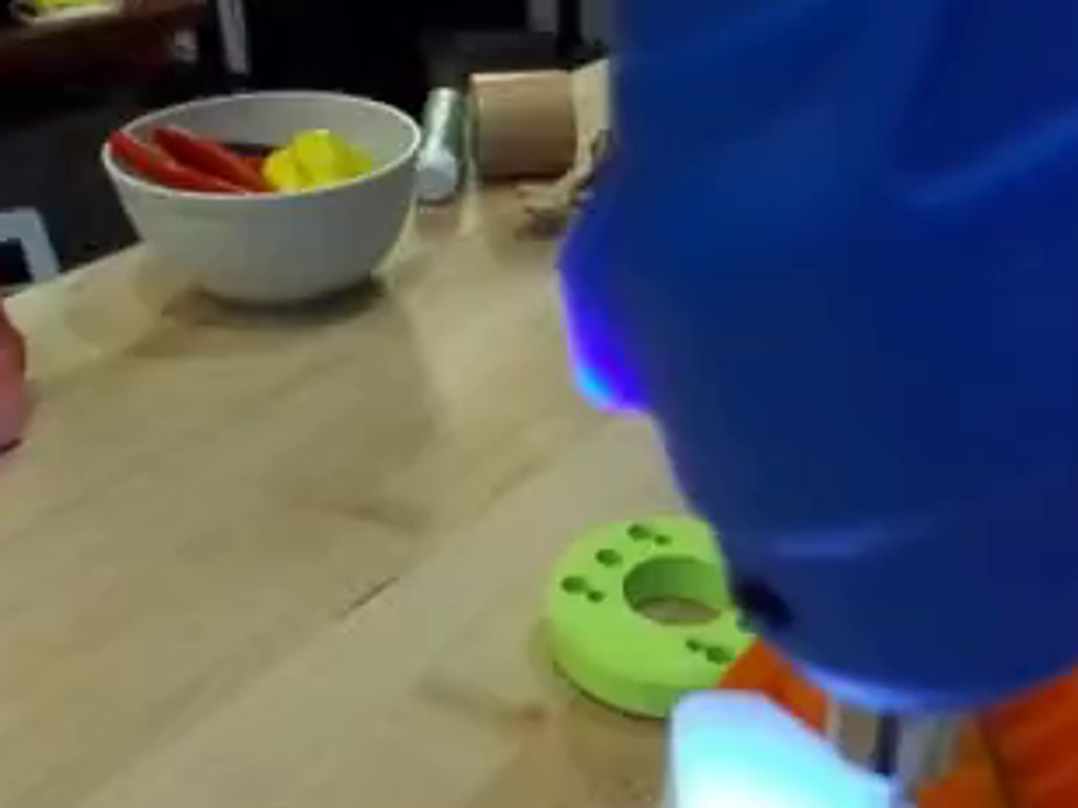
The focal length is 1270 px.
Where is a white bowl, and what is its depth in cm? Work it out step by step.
Position in the image: (267, 250)
Endpoints: (120, 197), (411, 197)
Apparent size = 411 - 120 = 291 px
Physical size ~ 13.5 cm
Distance = focal length * physical size / apparent size = 1270 * 13.5 / 291 = 58.9 cm
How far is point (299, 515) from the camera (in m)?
0.496
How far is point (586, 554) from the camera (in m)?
0.444
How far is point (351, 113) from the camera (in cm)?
68.0
